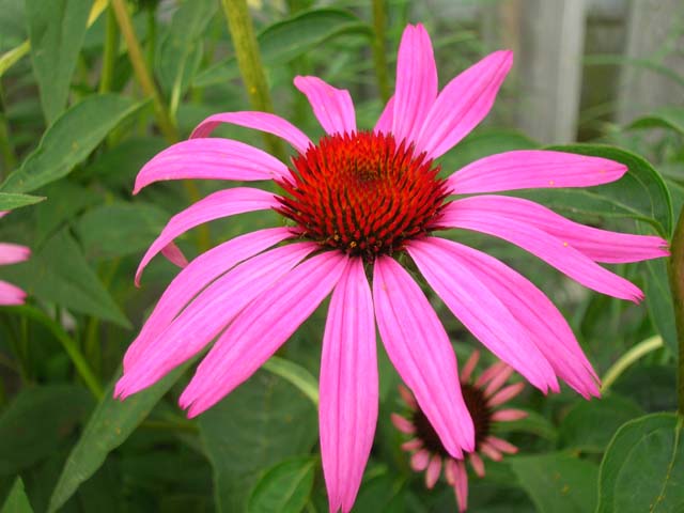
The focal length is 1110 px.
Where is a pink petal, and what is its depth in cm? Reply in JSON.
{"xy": [576, 232], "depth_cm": 21.7}
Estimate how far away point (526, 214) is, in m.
0.220
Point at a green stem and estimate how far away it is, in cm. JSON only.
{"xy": [65, 344], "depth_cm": 29.8}
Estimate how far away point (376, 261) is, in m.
0.230
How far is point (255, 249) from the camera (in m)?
0.226
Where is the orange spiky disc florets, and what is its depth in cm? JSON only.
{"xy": [363, 193], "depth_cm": 23.9}
